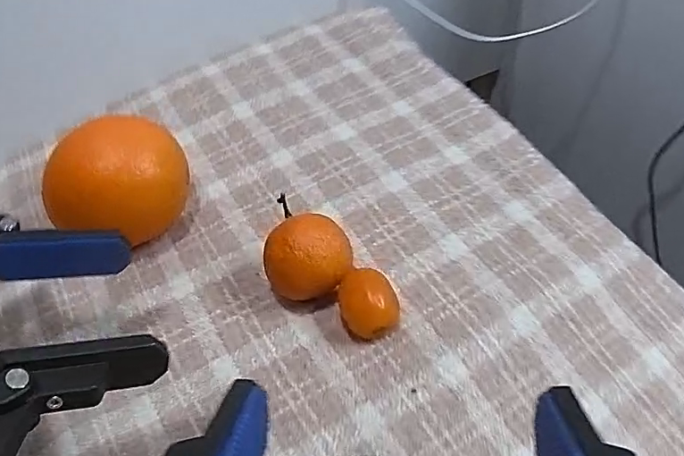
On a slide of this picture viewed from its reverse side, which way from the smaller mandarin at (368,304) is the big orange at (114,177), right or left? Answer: Right.
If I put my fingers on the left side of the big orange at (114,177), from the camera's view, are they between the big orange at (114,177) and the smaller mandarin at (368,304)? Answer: No.
